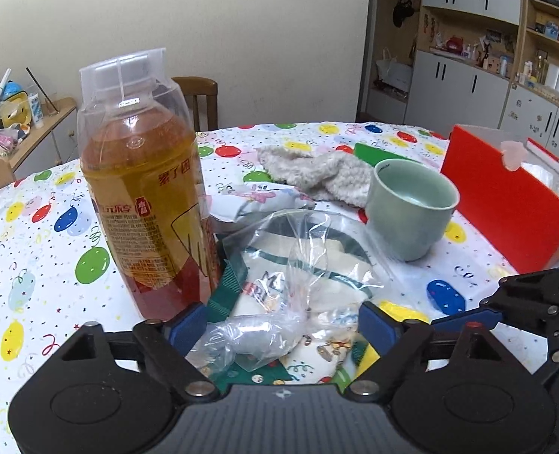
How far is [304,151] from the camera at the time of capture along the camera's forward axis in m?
0.422

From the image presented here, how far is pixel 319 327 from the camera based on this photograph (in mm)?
171

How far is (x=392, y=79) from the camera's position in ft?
7.960

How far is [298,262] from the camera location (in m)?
0.207

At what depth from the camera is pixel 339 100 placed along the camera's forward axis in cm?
122.0

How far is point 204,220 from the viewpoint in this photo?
155 millimetres

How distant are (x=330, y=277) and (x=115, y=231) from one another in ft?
0.483

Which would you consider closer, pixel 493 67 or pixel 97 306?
pixel 97 306

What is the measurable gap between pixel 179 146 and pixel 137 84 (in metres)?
0.035

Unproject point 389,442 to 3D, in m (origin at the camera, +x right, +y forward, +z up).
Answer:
(0.019, 0.036, -0.037)

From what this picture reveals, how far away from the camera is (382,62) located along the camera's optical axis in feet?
8.001

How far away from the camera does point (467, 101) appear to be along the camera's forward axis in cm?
162.3

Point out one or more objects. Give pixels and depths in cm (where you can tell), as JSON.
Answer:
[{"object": "clear plastic bag", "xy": [285, 288]}, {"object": "fuzzy grey cloth", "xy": [323, 172], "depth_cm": 30.0}, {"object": "open red box", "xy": [510, 213], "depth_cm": 24.1}, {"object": "balloon-print tablecloth", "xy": [52, 228], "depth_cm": 27.3}, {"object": "tall tea bottle", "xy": [143, 198], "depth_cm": 11.3}, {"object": "green mug", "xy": [408, 206], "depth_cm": 20.3}]

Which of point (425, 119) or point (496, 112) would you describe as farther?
point (425, 119)

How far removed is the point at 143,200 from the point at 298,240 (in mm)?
130

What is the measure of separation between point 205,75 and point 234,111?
203 mm

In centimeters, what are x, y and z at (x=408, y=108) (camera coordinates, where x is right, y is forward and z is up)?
(119.2, 225.9, 111.3)

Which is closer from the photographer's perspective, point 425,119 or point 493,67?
point 493,67
